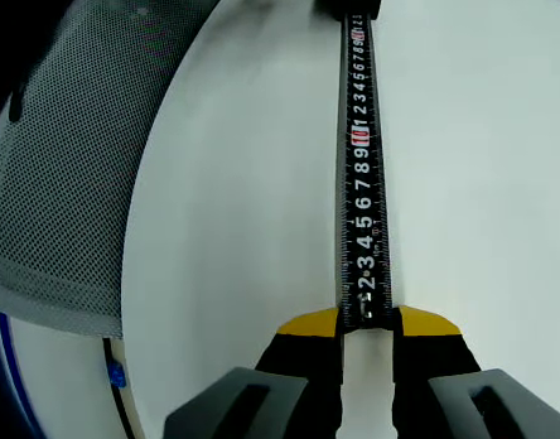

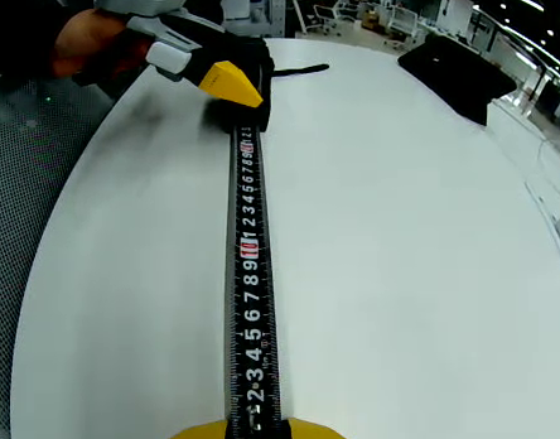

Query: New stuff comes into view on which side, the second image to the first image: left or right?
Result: left
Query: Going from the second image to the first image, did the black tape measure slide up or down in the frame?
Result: up
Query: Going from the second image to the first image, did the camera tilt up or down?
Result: down
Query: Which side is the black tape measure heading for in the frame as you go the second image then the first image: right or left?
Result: right
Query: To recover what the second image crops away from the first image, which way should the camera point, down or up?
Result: down
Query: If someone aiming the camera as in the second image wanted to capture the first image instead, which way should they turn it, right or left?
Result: left
